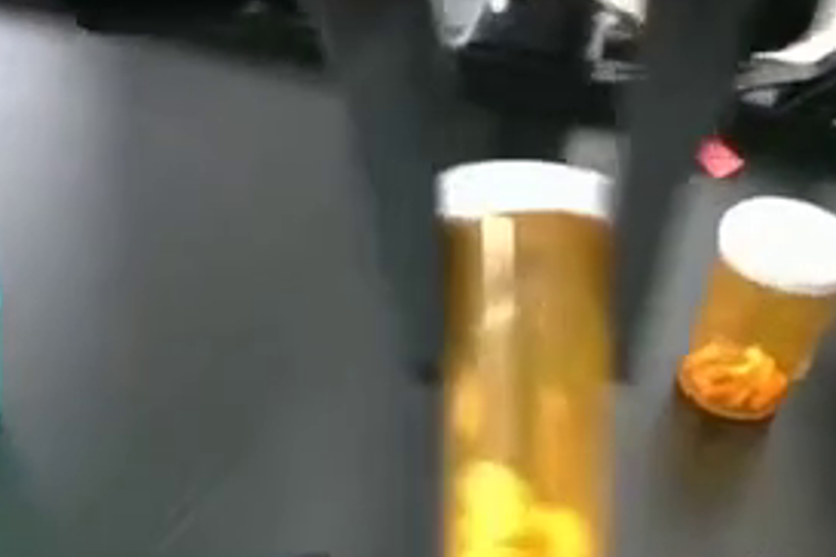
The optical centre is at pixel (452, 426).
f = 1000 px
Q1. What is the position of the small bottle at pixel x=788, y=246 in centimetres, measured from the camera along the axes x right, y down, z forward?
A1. (10.7, -5.7, 31.7)

